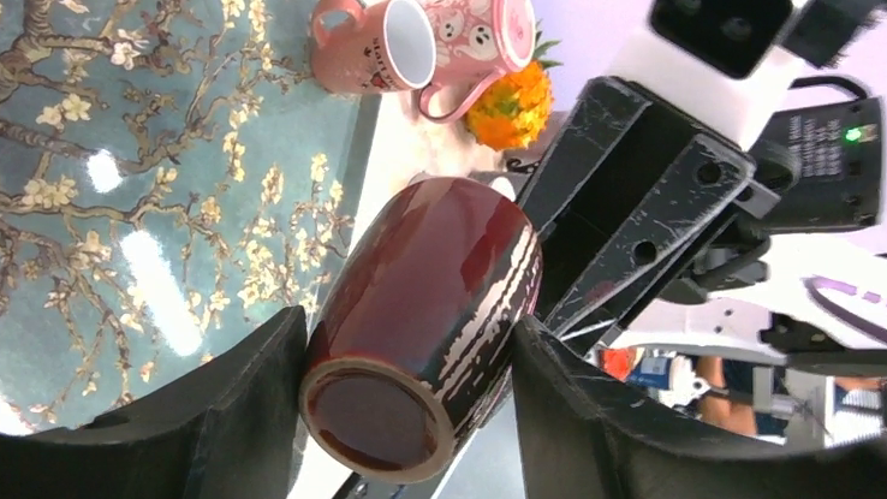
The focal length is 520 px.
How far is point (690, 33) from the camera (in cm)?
17.5
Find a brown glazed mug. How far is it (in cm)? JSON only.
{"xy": [432, 295], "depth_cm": 13.2}
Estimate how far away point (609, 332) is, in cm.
21.5
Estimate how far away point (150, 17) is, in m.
0.325
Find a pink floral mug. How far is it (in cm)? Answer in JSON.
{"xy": [482, 18], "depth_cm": 47.9}
